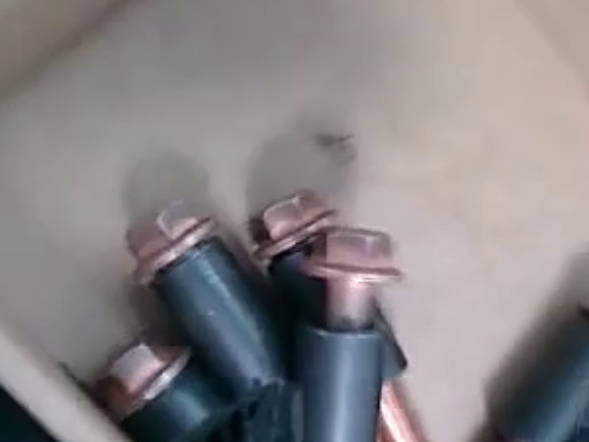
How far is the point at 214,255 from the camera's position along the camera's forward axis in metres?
0.193

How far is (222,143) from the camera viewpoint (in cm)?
20.7

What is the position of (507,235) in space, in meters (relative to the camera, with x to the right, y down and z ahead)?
(0.054, 0.004, 0.220)

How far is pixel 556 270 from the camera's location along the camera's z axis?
22.2 centimetres

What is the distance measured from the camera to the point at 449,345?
21.4cm

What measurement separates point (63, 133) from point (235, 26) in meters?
0.046

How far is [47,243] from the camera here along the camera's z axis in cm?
19.7

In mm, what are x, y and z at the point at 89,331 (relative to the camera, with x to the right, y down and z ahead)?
(-45, 24, 197)

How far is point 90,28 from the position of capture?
0.202m

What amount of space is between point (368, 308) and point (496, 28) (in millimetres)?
83

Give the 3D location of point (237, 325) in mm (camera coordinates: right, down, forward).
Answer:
(-12, 23, 190)

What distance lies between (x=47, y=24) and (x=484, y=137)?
0.343 ft

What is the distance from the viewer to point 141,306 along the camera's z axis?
200 millimetres

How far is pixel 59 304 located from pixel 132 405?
3.0cm

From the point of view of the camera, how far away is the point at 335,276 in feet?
0.629

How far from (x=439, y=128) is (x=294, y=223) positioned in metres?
0.047

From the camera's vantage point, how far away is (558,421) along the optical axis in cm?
20.3
